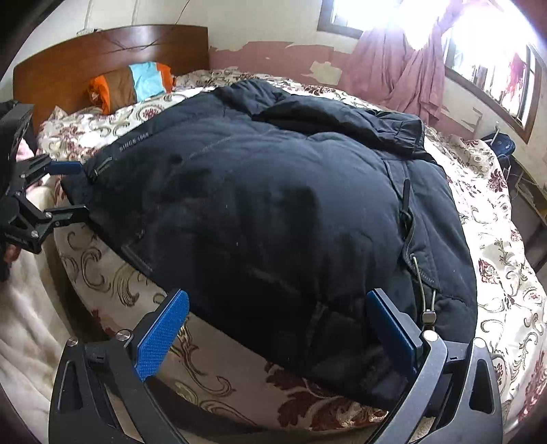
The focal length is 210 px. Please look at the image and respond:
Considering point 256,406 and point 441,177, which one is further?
point 441,177

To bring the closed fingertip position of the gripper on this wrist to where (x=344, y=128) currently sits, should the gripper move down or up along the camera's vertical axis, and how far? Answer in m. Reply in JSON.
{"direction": "up", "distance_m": 0.207}

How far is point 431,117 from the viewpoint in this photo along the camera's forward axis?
3.099 ft

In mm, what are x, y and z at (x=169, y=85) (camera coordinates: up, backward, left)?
(839, -876, 604)

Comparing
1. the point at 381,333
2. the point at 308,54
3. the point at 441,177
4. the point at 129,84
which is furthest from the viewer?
the point at 308,54

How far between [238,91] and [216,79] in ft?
3.165

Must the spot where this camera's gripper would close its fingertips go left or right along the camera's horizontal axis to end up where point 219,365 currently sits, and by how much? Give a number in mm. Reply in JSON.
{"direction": "left", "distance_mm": 58}

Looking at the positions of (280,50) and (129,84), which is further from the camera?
(280,50)

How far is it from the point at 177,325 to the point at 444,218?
0.259m

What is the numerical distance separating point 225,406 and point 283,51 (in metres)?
1.699

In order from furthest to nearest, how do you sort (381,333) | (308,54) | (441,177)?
(308,54) > (441,177) > (381,333)

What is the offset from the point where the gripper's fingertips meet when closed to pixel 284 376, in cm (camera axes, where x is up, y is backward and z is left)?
(-11.2, -5.2, -0.8)

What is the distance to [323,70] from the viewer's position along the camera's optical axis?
1077 millimetres

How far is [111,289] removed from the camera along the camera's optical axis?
7.99 inches

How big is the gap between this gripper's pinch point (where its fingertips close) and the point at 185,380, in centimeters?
15.5

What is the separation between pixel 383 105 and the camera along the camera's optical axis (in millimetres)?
1057

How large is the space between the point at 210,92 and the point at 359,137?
0.325m

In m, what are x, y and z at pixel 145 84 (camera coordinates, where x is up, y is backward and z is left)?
(0.759, -0.731, 0.670)

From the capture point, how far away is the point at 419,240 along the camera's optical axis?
15.4 cm

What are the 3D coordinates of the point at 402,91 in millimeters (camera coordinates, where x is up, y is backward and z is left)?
(876, -912, -790)

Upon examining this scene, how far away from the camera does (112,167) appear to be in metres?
0.193

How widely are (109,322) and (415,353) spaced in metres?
0.295

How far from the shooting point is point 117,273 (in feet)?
0.703

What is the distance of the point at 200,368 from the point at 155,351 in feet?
0.466

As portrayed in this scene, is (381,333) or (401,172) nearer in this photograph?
(381,333)

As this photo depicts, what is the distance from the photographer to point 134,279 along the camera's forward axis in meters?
0.216

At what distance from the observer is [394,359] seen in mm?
70
